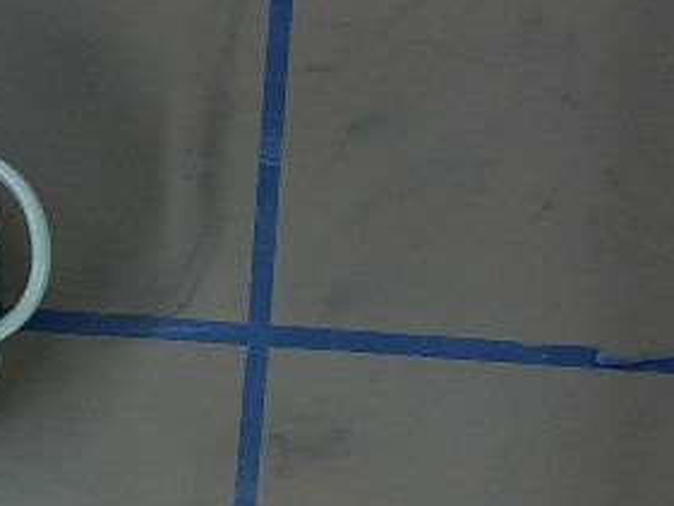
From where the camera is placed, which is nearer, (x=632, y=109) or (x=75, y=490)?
(x=75, y=490)

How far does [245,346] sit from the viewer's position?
49.8 cm

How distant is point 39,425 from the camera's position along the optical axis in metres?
0.48

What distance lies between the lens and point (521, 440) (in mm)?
515

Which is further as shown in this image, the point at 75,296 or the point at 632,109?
the point at 632,109

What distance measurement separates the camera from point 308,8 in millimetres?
502

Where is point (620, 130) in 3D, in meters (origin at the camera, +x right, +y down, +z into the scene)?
(0.125, -0.054, 0.521)

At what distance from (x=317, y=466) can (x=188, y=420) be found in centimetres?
6.3

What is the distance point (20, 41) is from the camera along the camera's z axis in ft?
1.59

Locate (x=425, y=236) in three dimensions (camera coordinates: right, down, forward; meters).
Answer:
(0.039, -0.007, 0.509)

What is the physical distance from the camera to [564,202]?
1.699 ft

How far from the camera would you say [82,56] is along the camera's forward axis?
19.20 inches

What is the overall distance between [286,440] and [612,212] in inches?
7.04

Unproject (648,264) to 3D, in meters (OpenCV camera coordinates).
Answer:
(0.139, 0.006, 0.523)

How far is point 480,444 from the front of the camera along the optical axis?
0.51 m

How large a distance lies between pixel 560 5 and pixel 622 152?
0.232 feet

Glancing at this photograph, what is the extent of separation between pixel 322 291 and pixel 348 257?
0.02 meters

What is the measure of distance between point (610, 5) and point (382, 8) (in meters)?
0.10

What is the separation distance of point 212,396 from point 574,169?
19.2 cm

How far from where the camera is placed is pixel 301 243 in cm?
50.1
